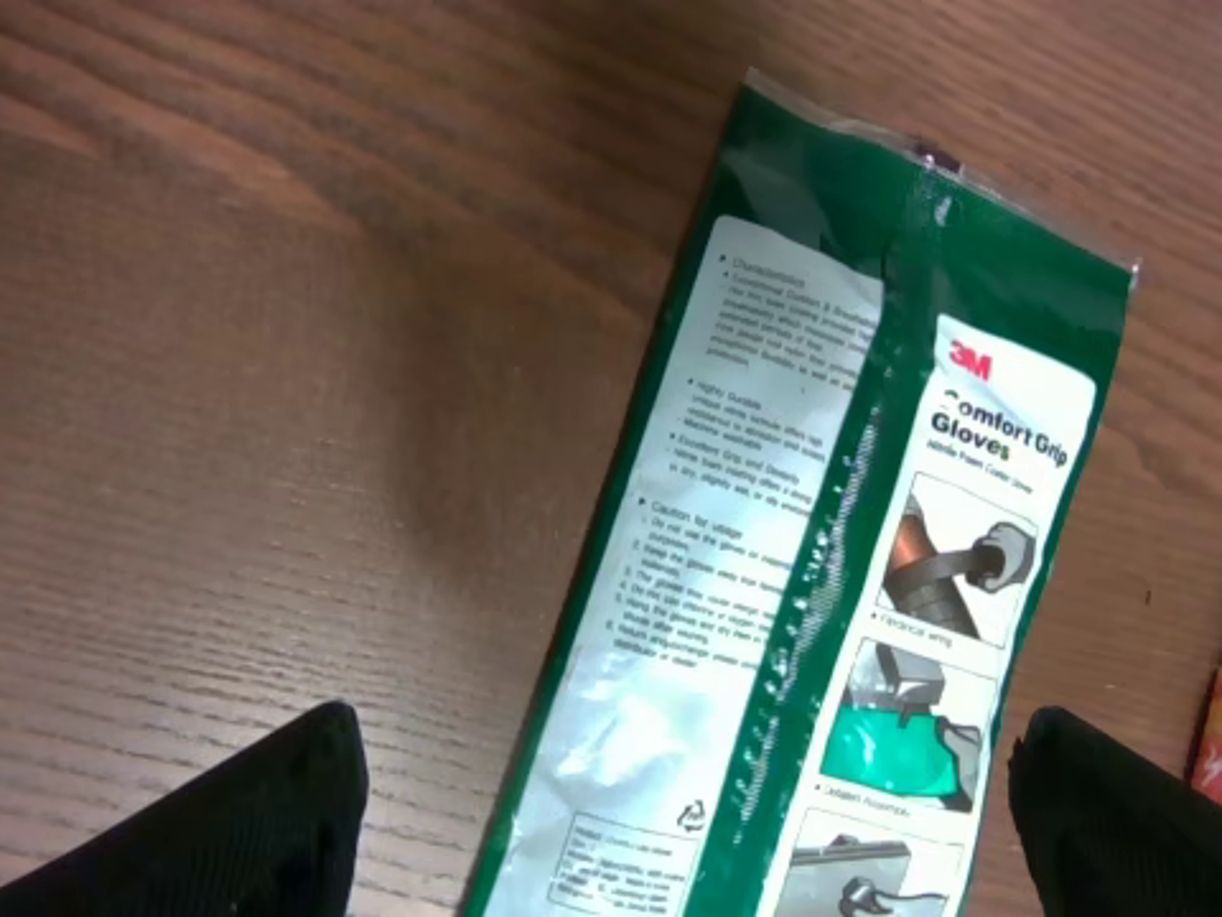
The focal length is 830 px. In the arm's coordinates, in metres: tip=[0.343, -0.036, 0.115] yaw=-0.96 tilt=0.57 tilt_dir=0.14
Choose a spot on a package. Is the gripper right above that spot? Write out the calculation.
Package: pixel (754, 760)
Where the gripper would land: (543, 611)
Error right in the picture: about 0.054 m
Error up in the picture: about -0.038 m
Picture right, in the arm's axes = (cos(yaw), sin(yaw)) = (cos(-0.96), sin(-0.96)) = (0.574, -0.819)
Picture up, in the arm's axes = (-sin(yaw), cos(yaw)) = (0.819, 0.574)
Move = error right * picture right + error up * picture up = 0.054 * (0.574, -0.819) + (-0.038) * (0.819, 0.574) = (0.000, -0.066) m
New position = tip + move = (0.343, -0.036) + (0.000, -0.066) = (0.343, -0.102) m
Distance to move = sqrt(0.000^2 + (-0.066)^2) = 0.066 m
Lined up (within 0.02 m)? 0.066 >= 0.02, so no
